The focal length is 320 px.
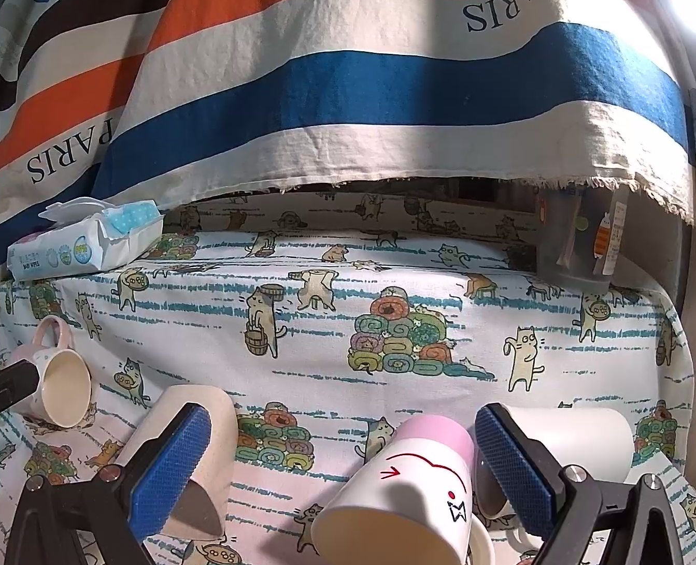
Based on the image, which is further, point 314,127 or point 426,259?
point 426,259

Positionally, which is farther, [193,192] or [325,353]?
[193,192]

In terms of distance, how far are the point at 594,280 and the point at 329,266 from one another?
0.215 meters

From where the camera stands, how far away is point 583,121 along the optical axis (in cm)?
13.6

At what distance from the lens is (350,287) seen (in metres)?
0.217

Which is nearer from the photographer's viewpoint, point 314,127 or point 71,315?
point 314,127

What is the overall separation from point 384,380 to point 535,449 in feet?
0.513

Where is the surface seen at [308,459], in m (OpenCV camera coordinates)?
(-0.033, 0.143, 0.229)

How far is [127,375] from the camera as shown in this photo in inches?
9.70

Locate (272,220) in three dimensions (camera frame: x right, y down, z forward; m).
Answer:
(-0.090, -0.075, 0.370)

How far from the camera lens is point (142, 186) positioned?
293 mm

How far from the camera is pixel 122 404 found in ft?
0.820

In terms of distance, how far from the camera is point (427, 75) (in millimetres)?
220

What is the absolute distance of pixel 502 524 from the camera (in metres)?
0.154

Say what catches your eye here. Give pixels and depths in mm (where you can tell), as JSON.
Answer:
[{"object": "beige cup", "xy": [219, 455]}, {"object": "white cup", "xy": [578, 445], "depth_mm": 145}, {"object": "pink-banded white mug", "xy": [407, 502], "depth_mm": 110}]

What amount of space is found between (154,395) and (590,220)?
40.0 cm

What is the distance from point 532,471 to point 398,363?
156 millimetres

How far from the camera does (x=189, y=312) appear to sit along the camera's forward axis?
229mm
